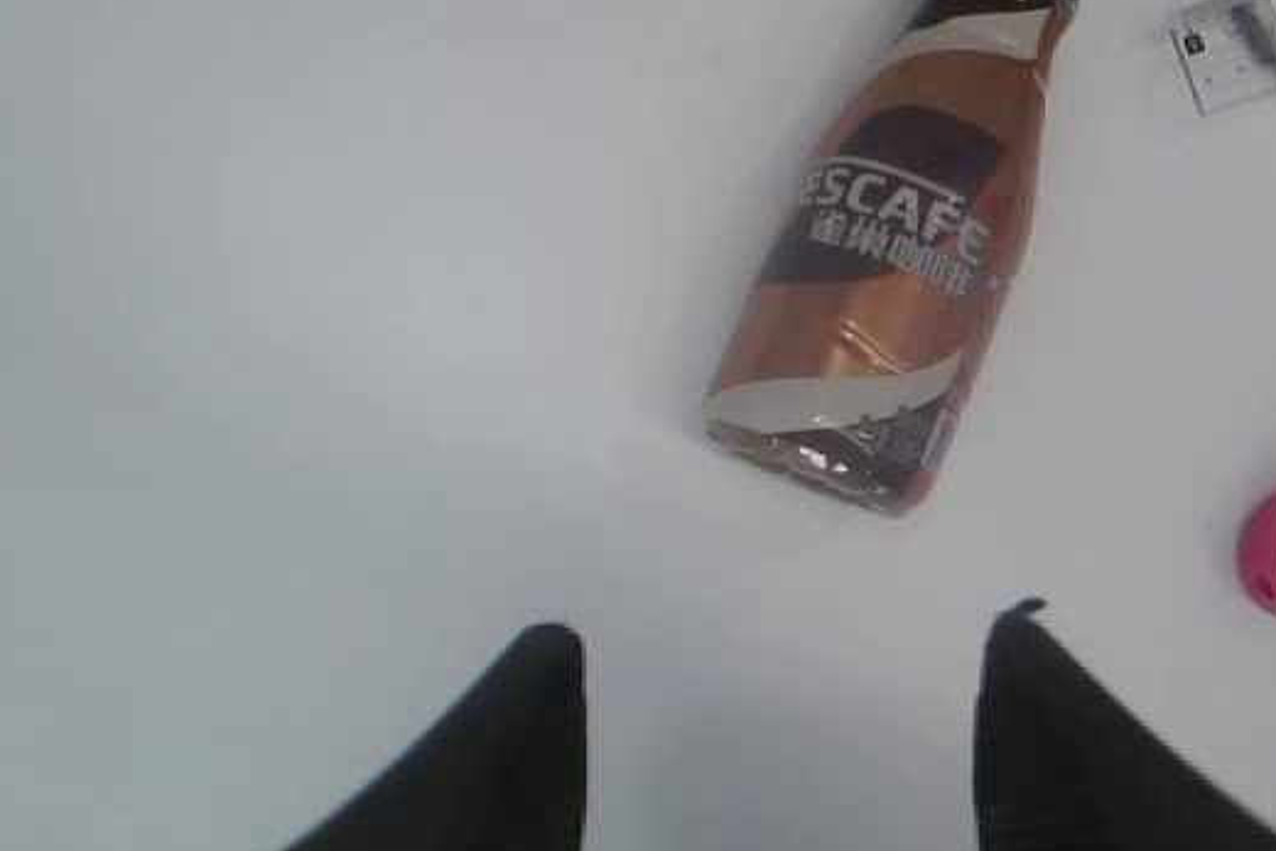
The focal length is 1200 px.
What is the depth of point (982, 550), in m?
0.323
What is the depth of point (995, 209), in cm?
27.3
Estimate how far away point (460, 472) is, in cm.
30.3
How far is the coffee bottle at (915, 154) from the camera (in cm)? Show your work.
Real span: about 5.1 cm
Edges: (834, 120), (1032, 205)
Span in pixels = sqrt((1032 - 834)^2 + (205 - 120)^2) = 215 px
Distance from the camera = focal length * real span / span in pixels = 1200 * 5.1 / 215 = 28.5 cm
